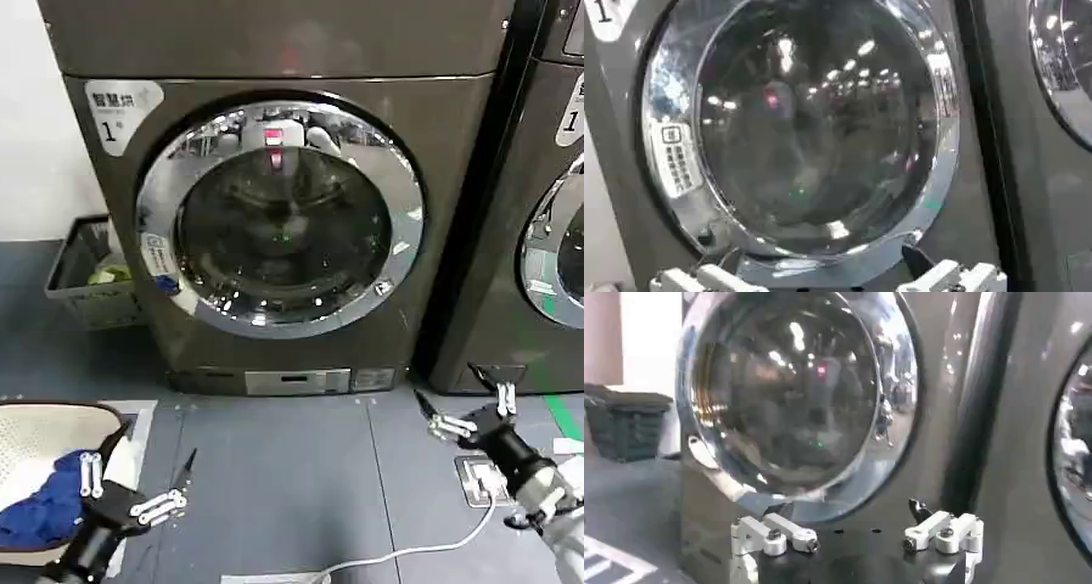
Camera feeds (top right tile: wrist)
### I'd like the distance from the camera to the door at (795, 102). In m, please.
I'd say 0.636 metres.

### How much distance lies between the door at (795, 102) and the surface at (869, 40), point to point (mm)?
It's about 171 millimetres.

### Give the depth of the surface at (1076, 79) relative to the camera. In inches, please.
It's roughly 34.2 inches from the lens.

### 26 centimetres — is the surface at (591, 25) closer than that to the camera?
No.

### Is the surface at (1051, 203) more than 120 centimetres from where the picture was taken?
No.

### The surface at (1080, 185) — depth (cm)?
85.9 centimetres, roughly.

